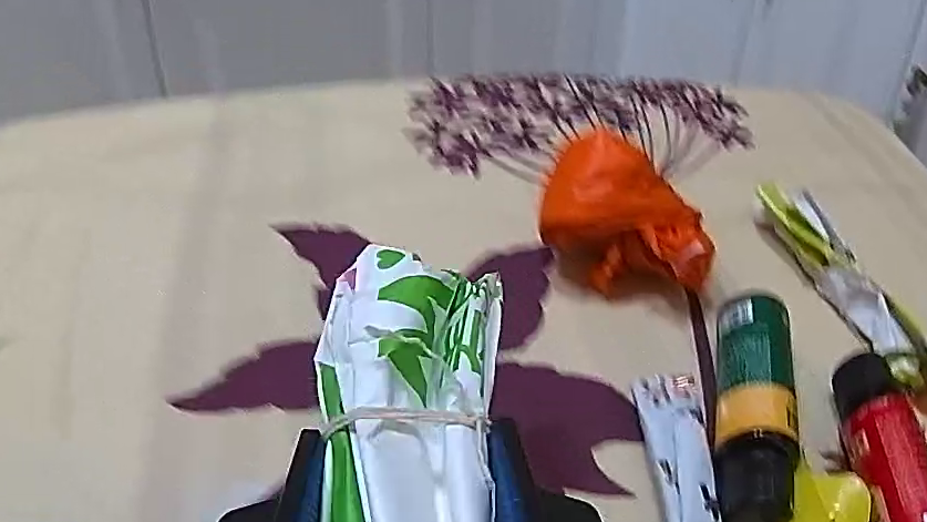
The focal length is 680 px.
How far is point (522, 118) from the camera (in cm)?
29.3
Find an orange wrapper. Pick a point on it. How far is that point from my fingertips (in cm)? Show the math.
Where the fingertips would meet: pixel (404, 458), depth ~ 13.1 cm
Orange wrapper: pixel (608, 210), depth ~ 19.8 cm
Ahead = object depth - fingertip depth = 19.8 - 13.1 = 6.7 cm
Right of the fingertips ~ 6.1 cm
Down from the fingertips ~ -5.6 cm
Total distance = sqrt(ahead**2 + right**2 + down**2) = sqrt(6.7**2 + 6.1**2 + (-5.6)**2) = 10.7 cm
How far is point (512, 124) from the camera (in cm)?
29.0
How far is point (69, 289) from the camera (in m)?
0.219
